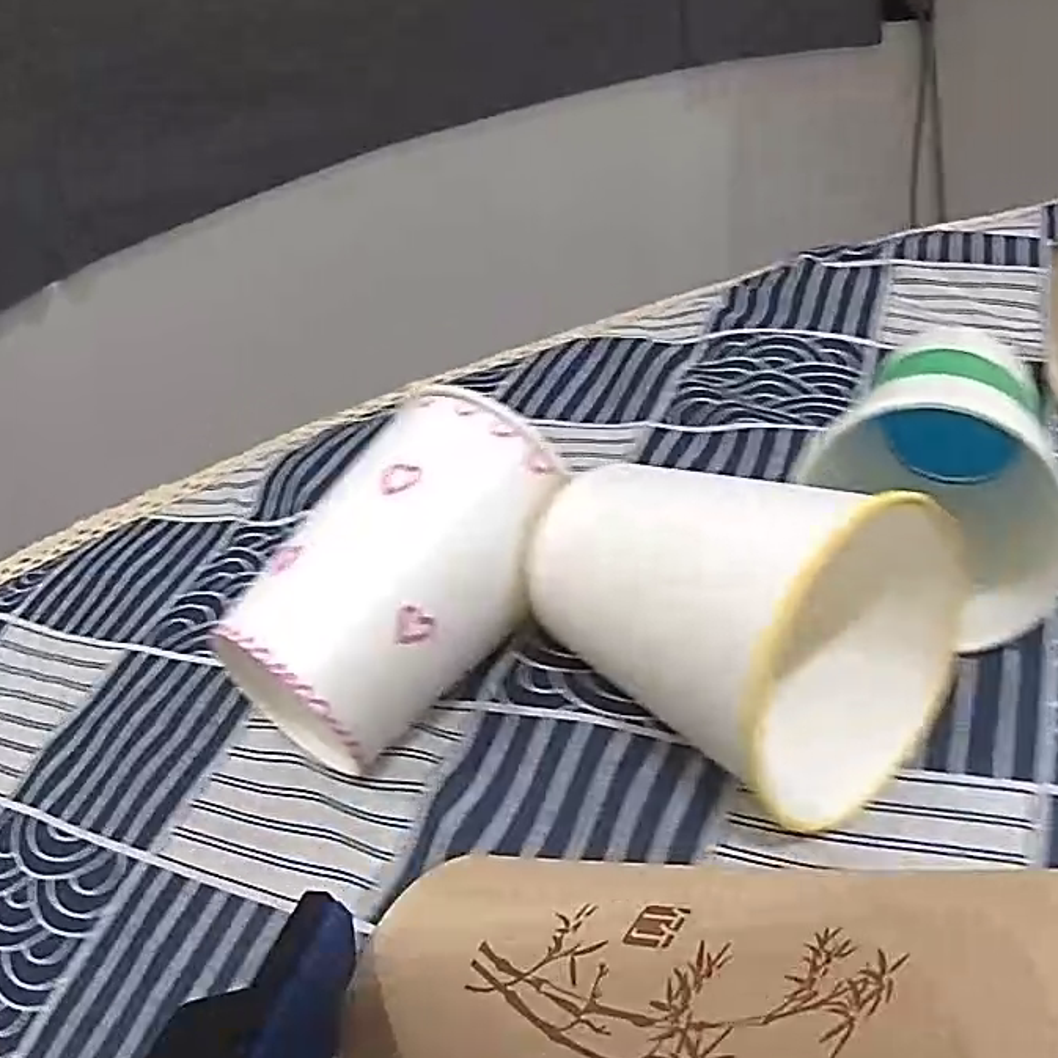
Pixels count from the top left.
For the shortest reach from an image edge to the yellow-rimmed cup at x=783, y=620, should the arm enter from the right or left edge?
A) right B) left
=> A)
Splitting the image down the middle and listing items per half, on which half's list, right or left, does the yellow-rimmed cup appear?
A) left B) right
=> B)
